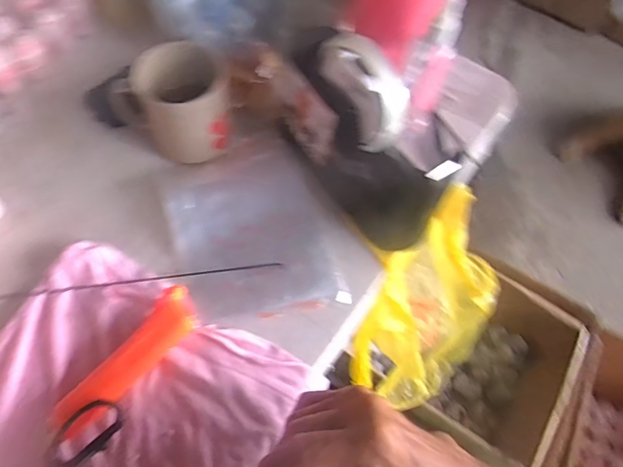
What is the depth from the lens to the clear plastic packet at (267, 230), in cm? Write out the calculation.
Edges: (234, 161), (272, 314)
True span across the view ≈ 13.9 cm
Apparent span = √((272 − 234)² + (314 − 161)²) = 158 px
Focal length ≈ 440 px
Depth = focal length × true span ÷ apparent span = 440 × 13.9 ÷ 158 = 38.7 cm
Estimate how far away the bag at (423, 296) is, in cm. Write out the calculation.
Edges: (467, 186), (360, 386)
True span across the view ≈ 21.3 cm
Apparent span = √((467 − 360)² + (386 − 186)²) = 227 px
Depth = focal length × true span ÷ apparent span = 440 × 21.3 ÷ 227 = 41.3 cm
